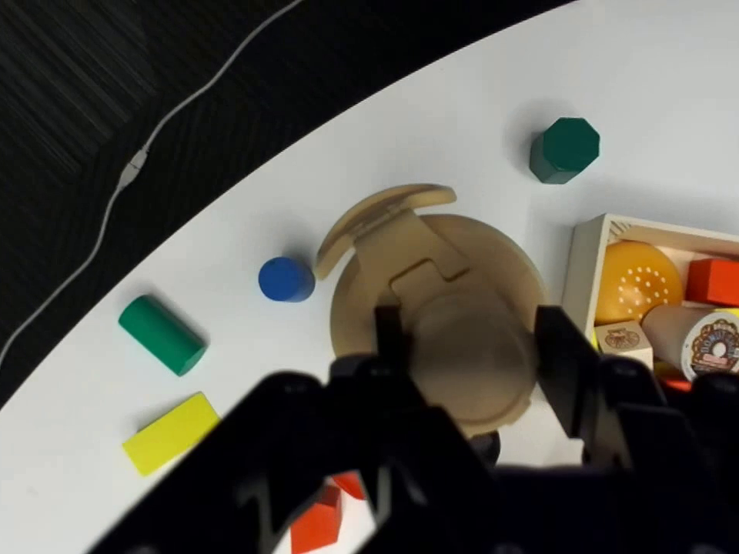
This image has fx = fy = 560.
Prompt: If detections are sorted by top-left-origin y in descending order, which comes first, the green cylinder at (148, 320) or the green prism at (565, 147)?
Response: the green cylinder

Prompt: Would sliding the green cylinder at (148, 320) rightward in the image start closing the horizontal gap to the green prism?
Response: yes

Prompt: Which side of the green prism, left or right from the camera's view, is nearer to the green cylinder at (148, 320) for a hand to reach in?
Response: left

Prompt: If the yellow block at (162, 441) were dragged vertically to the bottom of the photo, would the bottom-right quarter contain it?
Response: no

